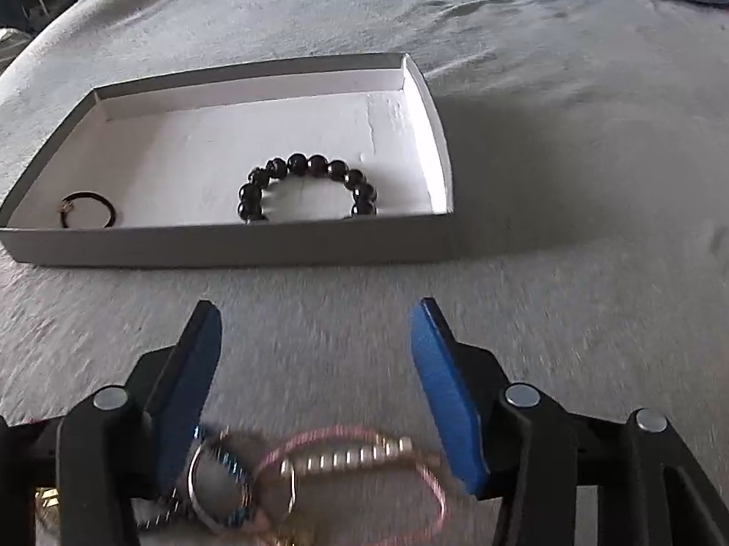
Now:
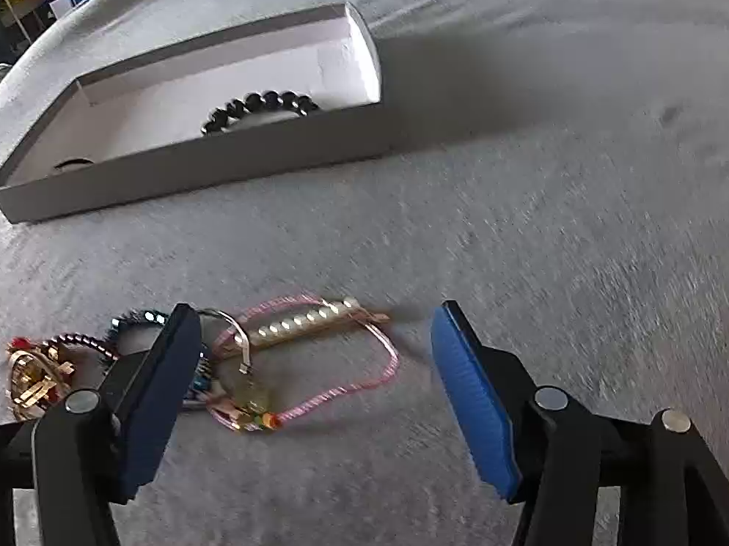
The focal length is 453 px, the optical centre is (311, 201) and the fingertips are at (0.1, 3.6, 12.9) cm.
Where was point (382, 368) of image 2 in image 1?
[431, 516]
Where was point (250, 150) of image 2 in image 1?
[297, 241]
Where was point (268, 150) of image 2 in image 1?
[317, 244]
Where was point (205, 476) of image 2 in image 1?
out of view
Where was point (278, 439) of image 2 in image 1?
out of view
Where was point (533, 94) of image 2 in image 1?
[592, 201]
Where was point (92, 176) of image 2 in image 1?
[113, 241]
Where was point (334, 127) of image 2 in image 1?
[393, 231]
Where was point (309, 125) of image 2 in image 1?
[367, 228]
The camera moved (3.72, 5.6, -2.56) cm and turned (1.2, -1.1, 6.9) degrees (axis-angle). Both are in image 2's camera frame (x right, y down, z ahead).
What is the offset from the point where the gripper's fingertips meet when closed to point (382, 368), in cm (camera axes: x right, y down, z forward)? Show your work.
In image 1: (431, 516)
Lens distortion: too large to triangulate
Depth: about 16.8 cm
Right of the camera: about 2.8 cm
Down from the camera: about 6.6 cm
Offset = (right, down, depth) - fingertips = (2.8, 6.6, 16.8) - (0.1, 3.6, 12.9) = (2.7, 3.0, 3.9) cm
Would the fingertips close on that exact spot? no
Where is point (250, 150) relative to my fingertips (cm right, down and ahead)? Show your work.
In image 1: (297, 241)
Lens distortion: small
Corrected for the turn = (297, 241) rotated by (-1.2, 1.1, -6.9) degrees = (311, 251)
Disparity in y = 251 - 150 = 101 px
Pixels from centre = 251 - 201 = 50 px
Depth = (focal length * move down - pixels from centre * move ahead) / disparity = (453 * 5.6 - 50 * (-2.56)) / 101 = (2536.8 - (-128)) / 101 = 2664.8 / 101 = 26.4 cm
Right of the camera = (x - centre x) * depth / focal length = (250 - 311) * 26.4 / 453 = -3.6 cm
Down from the camera = (y - centre y) * depth / focal length = (150 - 201) * 26.4 / 453 = -3.0 cm
Offset = (right, down, depth) - fingertips = (-3.6, -3.0, 26.4) - (0.1, 3.6, 12.9) = (-3.7, -6.6, 13.5) cm
Would the fingertips close on that exact spot? no
